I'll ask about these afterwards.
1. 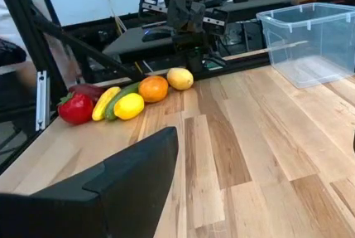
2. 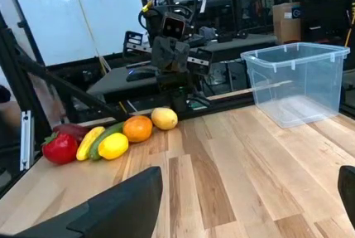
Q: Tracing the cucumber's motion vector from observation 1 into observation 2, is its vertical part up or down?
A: down
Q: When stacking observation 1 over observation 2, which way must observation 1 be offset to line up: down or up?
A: down
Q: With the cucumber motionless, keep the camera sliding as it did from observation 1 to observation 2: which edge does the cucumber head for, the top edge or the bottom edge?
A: the bottom edge
